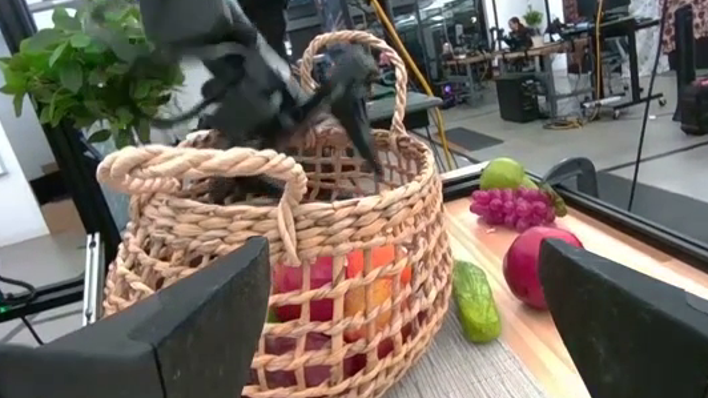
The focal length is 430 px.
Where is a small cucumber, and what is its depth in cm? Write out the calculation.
Location: (473, 290)
Edge pixels: (456, 306), (491, 295)
Apparent size = sqrt((491 - 456)^2 + (306 - 295)^2) = 37 px
Real size: about 3.4 cm
Depth = focal length * real size / apparent size = 430 * 3.4 / 37 = 39.5 cm
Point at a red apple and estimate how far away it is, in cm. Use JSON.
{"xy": [523, 252], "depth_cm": 41.9}
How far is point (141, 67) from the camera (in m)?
0.54
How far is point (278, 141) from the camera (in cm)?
36.2
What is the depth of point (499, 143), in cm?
449.8
